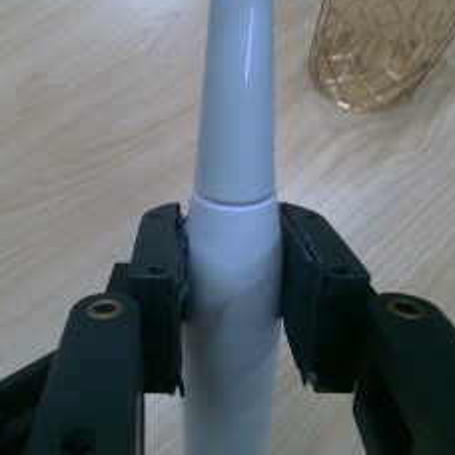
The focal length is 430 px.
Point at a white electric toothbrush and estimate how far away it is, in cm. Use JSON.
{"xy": [232, 324], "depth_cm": 9.3}
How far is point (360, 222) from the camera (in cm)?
24.1
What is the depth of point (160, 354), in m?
0.08
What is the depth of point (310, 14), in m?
0.31
